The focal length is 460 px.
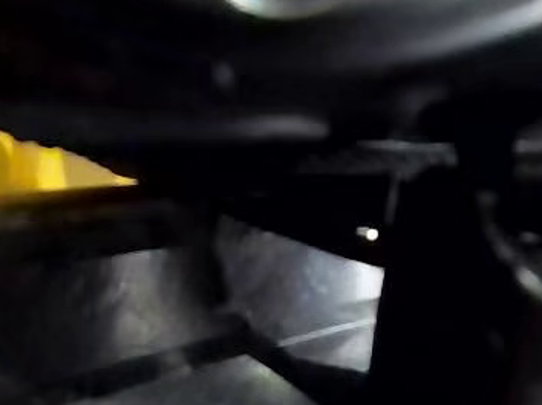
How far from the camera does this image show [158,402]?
82 mm

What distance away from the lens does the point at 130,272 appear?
80 mm

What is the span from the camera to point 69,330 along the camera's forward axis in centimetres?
7.7

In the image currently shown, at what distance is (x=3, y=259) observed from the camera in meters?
0.073

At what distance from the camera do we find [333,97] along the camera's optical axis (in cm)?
5.1

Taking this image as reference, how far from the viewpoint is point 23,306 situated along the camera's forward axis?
7.4 cm

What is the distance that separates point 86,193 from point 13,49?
3.1 centimetres

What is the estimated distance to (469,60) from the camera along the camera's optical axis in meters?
0.048

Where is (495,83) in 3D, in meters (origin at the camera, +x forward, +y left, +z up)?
(0.050, -0.024, 0.012)

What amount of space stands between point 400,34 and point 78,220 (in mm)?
57

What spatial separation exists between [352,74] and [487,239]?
0.023 meters

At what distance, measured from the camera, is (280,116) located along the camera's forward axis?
54mm

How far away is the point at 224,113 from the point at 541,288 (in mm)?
38

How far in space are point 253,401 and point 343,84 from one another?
0.065 meters

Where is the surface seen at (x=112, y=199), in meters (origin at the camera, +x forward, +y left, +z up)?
(0.079, 0.027, 0.000)

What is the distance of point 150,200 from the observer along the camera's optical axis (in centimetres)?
8.1

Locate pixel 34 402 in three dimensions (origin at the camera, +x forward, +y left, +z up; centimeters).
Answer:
(7.5, 4.1, -3.4)
